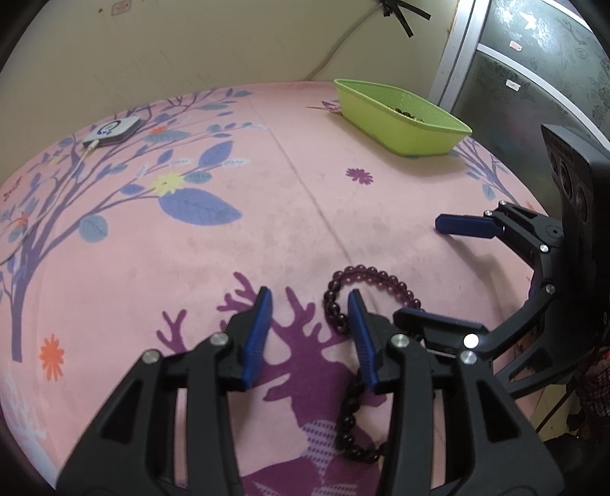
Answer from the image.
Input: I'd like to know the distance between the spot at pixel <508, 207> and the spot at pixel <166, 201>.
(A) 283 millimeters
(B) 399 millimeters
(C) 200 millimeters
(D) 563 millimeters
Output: A
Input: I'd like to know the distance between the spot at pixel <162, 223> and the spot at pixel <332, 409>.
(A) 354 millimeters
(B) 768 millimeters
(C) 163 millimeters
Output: C
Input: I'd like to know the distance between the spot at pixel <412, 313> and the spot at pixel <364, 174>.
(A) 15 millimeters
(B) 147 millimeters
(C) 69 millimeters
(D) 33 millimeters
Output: B
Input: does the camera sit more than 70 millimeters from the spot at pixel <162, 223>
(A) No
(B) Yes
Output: B
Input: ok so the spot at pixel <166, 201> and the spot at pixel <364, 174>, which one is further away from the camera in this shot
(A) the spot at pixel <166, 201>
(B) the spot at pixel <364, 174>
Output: B
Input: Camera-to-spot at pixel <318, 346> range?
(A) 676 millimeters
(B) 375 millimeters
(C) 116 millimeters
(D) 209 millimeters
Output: C
